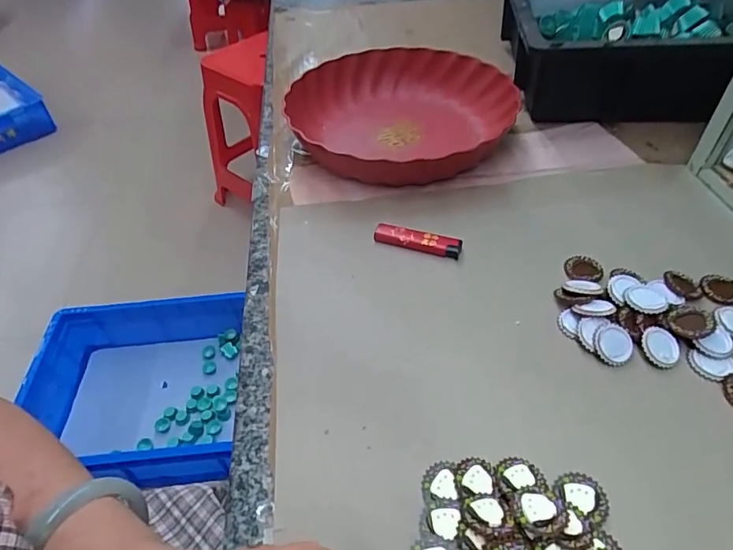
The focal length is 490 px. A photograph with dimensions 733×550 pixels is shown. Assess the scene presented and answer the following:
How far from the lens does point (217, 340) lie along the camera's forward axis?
50.56 inches

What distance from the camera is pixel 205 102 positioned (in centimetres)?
159.5

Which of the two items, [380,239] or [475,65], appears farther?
[475,65]

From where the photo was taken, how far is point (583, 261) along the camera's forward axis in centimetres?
40.3

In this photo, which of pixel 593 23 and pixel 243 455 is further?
pixel 593 23

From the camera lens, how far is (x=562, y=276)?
39.4 cm

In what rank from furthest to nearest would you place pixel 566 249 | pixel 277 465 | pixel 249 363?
pixel 566 249, pixel 249 363, pixel 277 465

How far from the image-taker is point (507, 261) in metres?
0.401

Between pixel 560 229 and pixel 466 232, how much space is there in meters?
0.080

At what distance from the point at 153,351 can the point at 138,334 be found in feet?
0.192

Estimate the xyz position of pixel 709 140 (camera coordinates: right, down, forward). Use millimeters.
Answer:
(330, -129, 466)

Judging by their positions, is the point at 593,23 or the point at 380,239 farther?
the point at 593,23

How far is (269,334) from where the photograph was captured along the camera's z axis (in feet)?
1.227

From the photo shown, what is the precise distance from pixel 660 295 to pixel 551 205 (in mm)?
132

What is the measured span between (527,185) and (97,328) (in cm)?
118.3

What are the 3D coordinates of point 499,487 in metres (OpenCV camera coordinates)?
(0.074, 0.118, 0.270)

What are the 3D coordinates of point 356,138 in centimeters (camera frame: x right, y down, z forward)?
(-1.2, -16.5, 58.4)

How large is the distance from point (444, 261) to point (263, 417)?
19.2 cm

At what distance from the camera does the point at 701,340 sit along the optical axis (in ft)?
1.095

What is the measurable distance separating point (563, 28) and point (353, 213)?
0.408m

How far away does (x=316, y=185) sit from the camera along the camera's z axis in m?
0.501

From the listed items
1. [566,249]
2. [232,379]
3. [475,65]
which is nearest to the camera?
[566,249]

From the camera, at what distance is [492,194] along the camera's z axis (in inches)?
18.71
